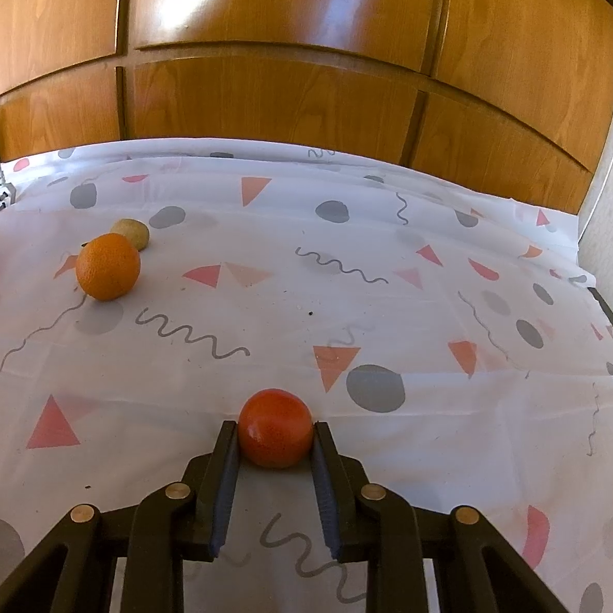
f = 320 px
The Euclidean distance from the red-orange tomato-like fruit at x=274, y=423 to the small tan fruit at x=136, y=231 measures 6 inches.
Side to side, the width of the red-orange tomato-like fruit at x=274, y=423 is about 1 inch.
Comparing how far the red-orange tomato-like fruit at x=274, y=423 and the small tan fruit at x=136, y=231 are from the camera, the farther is the small tan fruit.
